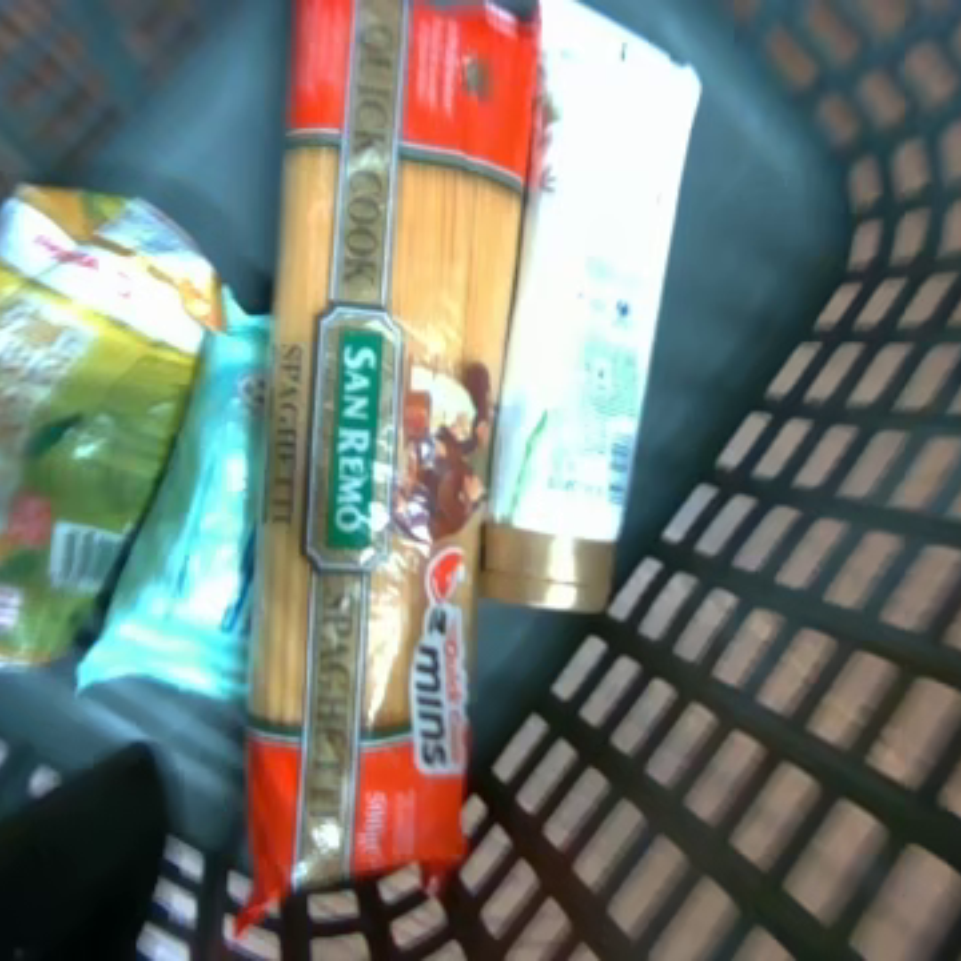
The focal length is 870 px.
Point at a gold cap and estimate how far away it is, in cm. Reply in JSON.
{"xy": [543, 572], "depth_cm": 29.3}
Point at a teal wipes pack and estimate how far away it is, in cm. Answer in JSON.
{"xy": [174, 639], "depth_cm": 27.4}
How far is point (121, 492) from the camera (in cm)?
27.1
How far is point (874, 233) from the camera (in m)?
0.351
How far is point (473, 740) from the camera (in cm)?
33.1
